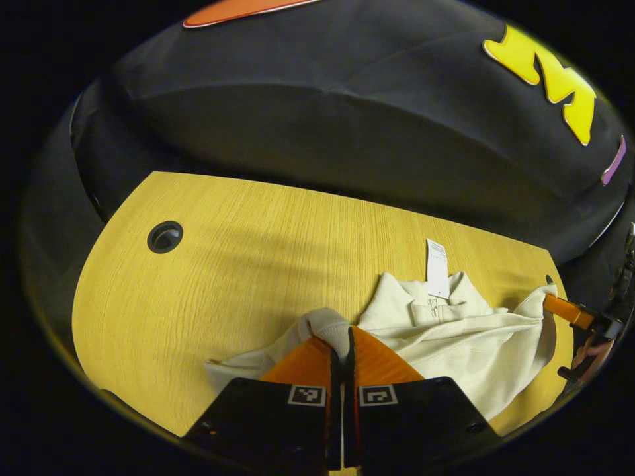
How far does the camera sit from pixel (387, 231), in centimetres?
About 31.6 centimetres

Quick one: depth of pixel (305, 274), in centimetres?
About 24.3 centimetres

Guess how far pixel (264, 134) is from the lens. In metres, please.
About 0.261 metres

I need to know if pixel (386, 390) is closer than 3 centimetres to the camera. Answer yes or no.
No

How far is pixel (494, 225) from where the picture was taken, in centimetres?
About 36.4 centimetres

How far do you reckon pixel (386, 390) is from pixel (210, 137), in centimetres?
About 37.2 centimetres

